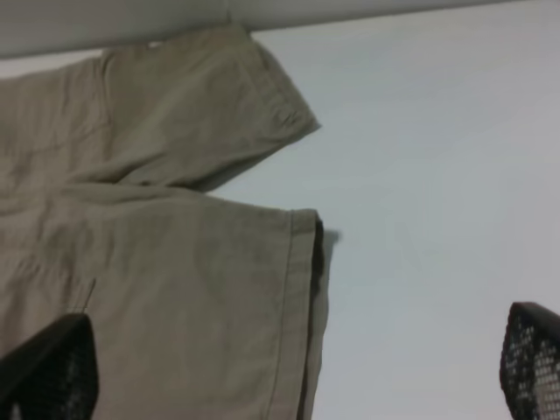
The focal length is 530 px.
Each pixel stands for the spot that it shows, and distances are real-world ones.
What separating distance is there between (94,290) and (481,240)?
321 millimetres

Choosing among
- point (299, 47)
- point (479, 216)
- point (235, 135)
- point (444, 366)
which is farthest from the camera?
point (299, 47)

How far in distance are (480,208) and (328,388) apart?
201mm

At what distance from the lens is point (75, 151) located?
1.747 feet

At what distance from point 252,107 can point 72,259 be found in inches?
8.96

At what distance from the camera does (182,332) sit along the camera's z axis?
1.352 ft

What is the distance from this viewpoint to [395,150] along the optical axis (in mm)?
506

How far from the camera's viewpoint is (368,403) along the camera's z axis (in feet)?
1.206

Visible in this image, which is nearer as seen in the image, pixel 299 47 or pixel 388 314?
pixel 388 314

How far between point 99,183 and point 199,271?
0.473 ft

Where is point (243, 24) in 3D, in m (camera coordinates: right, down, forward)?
(-0.048, -0.232, 0.667)

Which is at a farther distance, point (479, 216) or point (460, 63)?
point (460, 63)

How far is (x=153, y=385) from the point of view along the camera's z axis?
390 mm

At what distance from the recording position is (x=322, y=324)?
1.328ft

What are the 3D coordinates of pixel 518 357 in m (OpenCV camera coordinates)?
(0.047, 0.029, 0.108)

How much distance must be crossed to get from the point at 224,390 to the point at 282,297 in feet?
0.261

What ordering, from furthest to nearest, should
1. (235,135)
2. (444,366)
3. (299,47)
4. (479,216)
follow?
(299,47) → (235,135) → (479,216) → (444,366)

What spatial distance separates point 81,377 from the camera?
4.07 inches

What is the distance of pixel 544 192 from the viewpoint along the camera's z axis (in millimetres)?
458

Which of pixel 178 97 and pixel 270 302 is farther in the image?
pixel 178 97

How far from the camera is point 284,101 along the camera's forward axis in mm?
546

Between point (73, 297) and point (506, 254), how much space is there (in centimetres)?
35.1

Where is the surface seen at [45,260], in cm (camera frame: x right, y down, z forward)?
(-20.1, 4.2, 45.8)
